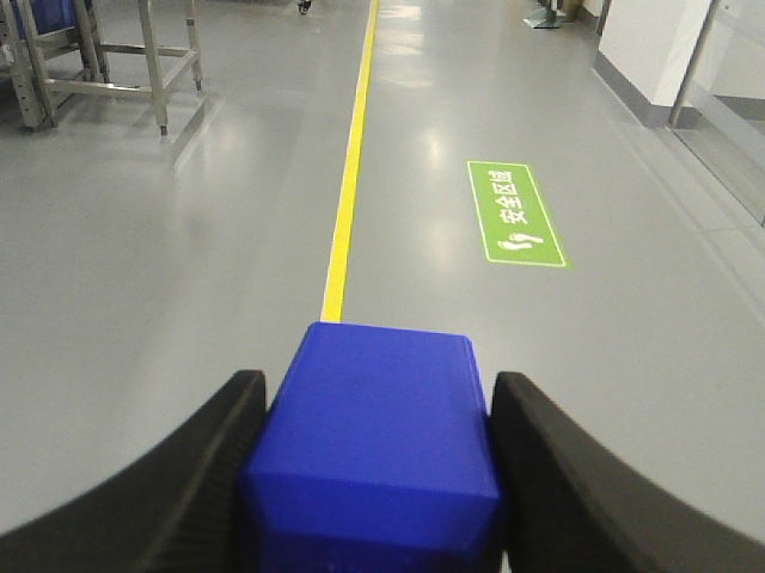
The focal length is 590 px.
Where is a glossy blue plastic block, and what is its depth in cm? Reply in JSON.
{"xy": [367, 476], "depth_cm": 9.6}
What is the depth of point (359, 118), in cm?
285.8
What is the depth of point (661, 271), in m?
1.981
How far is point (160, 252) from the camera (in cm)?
185.8
